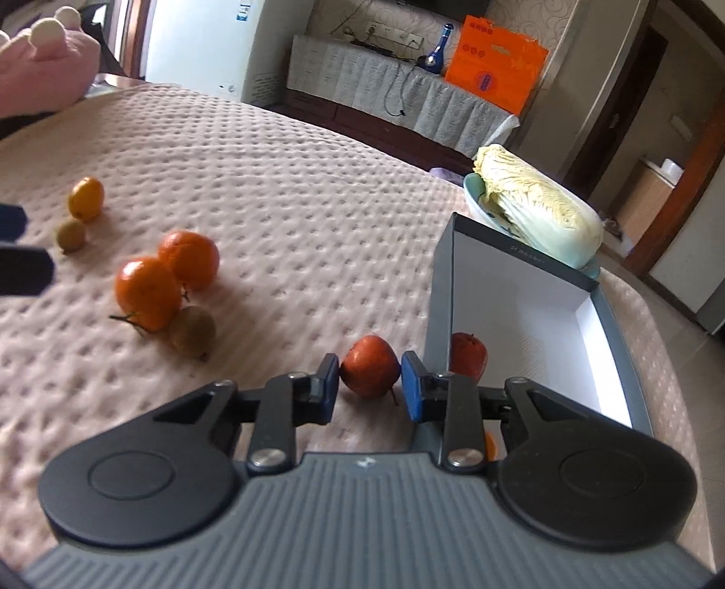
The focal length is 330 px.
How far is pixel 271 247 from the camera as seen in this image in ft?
0.78

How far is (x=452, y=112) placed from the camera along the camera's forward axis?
4.723 ft

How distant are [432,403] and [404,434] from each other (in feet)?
0.27

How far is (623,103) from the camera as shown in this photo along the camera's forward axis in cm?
215.8

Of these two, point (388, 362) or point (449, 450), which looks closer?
point (449, 450)

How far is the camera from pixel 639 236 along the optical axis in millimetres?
2168

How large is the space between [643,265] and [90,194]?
2.83 m

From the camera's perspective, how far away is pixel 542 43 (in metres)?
1.38

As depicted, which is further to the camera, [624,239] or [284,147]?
[624,239]

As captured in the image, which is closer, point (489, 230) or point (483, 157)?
point (489, 230)

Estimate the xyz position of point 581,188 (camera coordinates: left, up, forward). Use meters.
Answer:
(-2.127, 0.888, 2.770)

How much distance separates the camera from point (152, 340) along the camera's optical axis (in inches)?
6.02

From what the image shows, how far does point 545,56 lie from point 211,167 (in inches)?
59.33

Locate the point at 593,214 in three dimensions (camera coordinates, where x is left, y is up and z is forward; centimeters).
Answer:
(-25.3, 7.1, 31.0)

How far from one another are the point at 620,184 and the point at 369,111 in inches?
107.71

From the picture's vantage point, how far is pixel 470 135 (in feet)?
4.85

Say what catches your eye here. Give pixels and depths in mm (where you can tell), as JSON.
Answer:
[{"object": "grey box", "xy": [607, 317], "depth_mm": 250}, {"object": "yellow fruit", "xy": [86, 198], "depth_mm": 178}, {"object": "kiwi", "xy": [70, 234]}, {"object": "red fruit", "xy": [368, 366], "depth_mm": 137}]

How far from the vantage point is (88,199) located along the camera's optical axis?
180 millimetres
